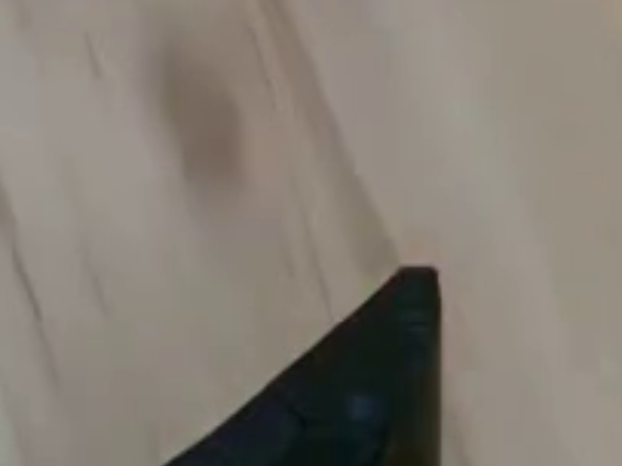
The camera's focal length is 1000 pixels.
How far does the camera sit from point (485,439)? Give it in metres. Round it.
0.24 metres
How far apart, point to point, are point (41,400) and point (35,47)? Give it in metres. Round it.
0.08 metres
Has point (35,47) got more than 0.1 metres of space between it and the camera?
yes
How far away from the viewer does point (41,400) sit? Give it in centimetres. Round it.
23 centimetres
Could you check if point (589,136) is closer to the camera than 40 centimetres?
yes
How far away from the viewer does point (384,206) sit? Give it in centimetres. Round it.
25 centimetres
